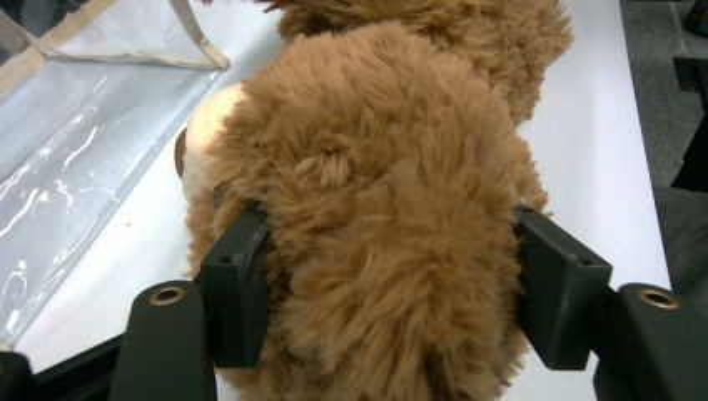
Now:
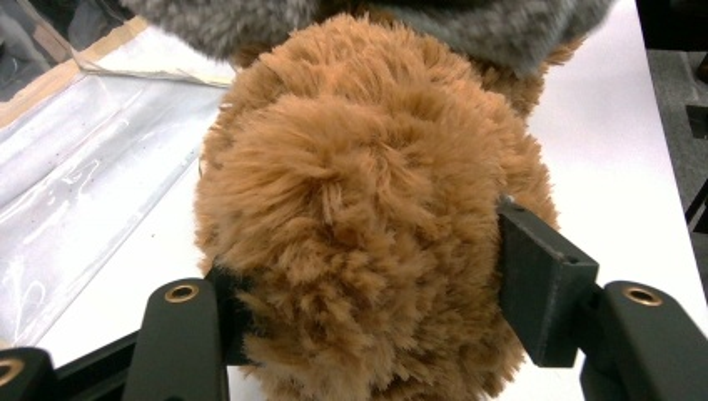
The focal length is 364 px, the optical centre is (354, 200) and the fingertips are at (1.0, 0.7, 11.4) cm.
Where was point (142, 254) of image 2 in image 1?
[120, 243]
